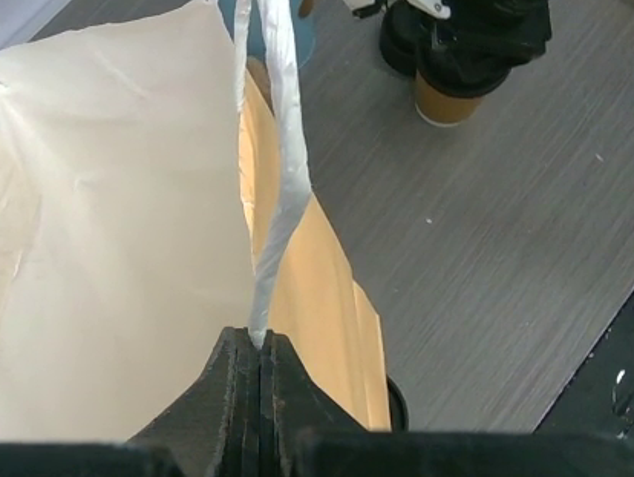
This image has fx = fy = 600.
1. In this picture, how far from the camera is the point at (80, 72)? (Unit: centimeters)
around 24.2 cm
2. In this picture, how far from the camera is the point at (447, 172)? (Unit: centimeters)
around 63.4 cm
3. In this picture, how far from the camera is the point at (521, 82)? (Unit: centimeters)
around 67.0 cm
4. In this picture, how far from the camera is the point at (443, 309)? (Unit: centimeters)
around 58.3 cm
